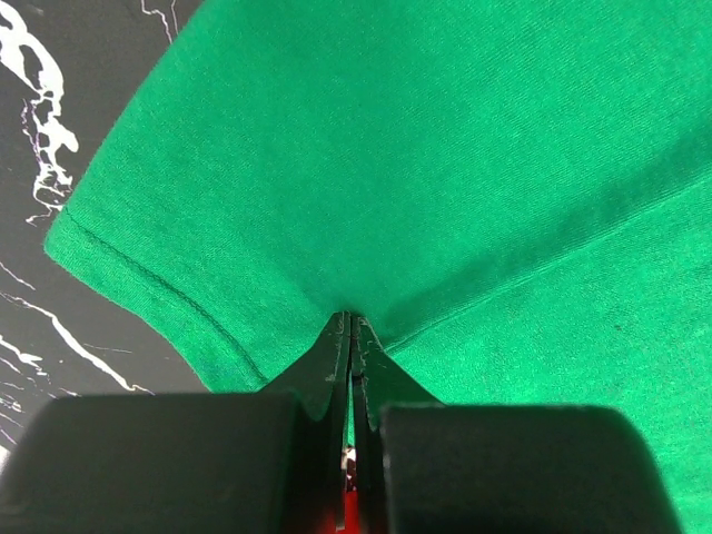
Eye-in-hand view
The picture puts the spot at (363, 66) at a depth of 10 centimeters.
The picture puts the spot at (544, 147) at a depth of 10 centimeters.
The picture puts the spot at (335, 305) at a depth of 14 centimeters.
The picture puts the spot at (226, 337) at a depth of 16 centimeters.
